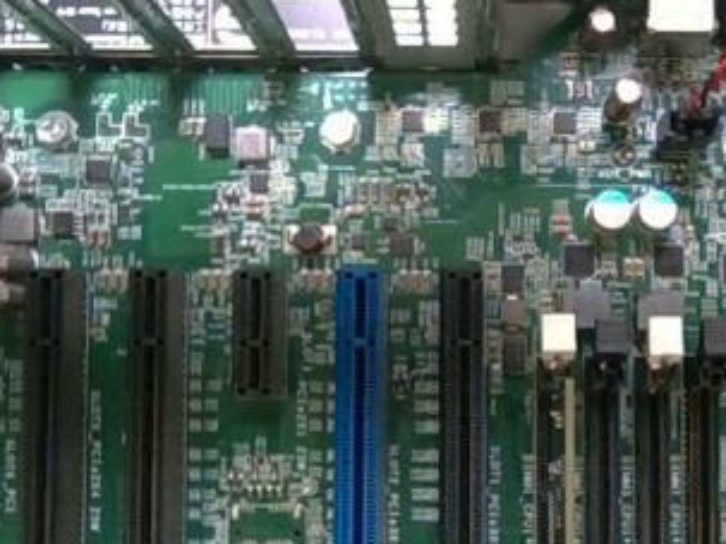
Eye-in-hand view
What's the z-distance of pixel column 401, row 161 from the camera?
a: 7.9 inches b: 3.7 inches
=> a
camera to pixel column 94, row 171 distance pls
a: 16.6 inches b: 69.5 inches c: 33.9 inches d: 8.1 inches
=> d
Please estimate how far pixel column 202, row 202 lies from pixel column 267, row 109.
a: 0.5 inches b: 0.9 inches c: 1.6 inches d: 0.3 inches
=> b
